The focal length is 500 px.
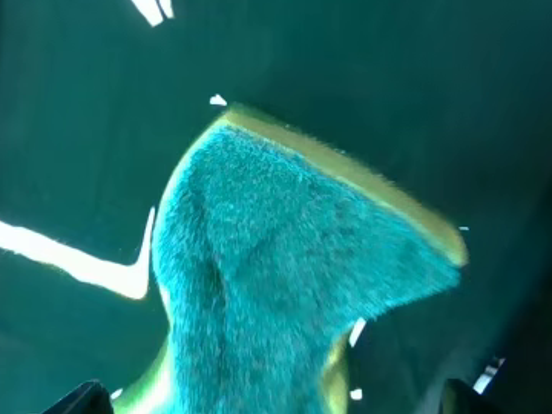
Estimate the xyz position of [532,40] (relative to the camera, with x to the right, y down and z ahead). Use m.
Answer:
(0.062, -0.040, 0.121)

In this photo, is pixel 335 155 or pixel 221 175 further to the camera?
pixel 335 155

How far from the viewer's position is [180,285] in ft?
0.395

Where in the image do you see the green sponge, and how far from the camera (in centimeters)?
[275, 292], 11.9 centimeters

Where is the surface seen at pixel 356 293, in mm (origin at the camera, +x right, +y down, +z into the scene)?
(19, 21, 117)

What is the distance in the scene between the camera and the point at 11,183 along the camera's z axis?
144 millimetres

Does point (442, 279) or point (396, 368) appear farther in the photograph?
point (396, 368)

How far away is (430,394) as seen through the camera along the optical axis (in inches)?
6.34

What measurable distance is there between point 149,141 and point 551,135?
10.6 centimetres

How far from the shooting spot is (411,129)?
0.428ft

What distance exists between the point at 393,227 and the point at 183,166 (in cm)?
4.8

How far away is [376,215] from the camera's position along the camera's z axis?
0.359ft

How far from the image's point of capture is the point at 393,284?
0.116 metres

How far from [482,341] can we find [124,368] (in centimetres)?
11.7

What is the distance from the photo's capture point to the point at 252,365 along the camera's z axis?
5.03 inches

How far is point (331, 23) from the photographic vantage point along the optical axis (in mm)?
123

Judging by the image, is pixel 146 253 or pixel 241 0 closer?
pixel 241 0

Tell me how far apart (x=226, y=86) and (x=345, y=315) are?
6.5cm
